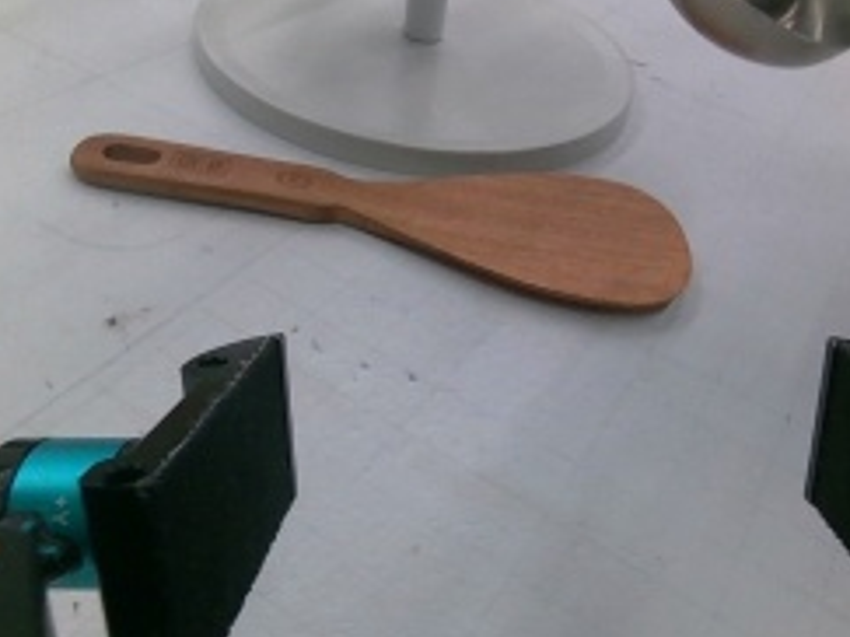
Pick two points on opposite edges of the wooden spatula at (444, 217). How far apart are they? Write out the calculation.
True span ≈ 22.0 cm
Opposite edges: (75, 156), (686, 257)
Apparent span = √((686 - 75)² + (257 - 156)²) = 619 px
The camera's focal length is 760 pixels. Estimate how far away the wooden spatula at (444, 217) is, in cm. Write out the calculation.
Depth = focal length · true span / apparent span = 760 · 22.0 / 619 = 27.0 cm
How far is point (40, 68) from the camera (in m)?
0.31
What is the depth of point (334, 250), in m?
0.26
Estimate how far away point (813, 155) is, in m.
0.37
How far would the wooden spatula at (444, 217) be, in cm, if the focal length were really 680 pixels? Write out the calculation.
Depth = focal length · true span / apparent span = 680 · 22.0 / 619 = 24.2 cm
